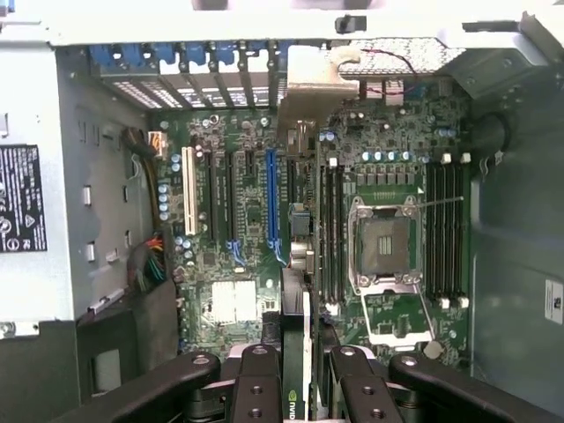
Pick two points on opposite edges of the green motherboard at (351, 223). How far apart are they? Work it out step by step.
Actual span ≈ 31.4 cm
Opposite edges: (163, 223), (467, 223)
Span in pixels = 467 - 163 = 304 px
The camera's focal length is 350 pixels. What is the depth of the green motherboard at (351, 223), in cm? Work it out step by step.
Distance = focal length × actual span / span in pixels = 350 × 31.4 / 304 = 36.2 cm
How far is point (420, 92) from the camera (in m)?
0.35
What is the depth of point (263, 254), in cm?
35.8
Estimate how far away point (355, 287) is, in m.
0.36
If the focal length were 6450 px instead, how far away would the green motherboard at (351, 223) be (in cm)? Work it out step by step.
Distance = focal length × actual span / span in pixels = 6450 × 31.4 / 304 = 666.2 cm
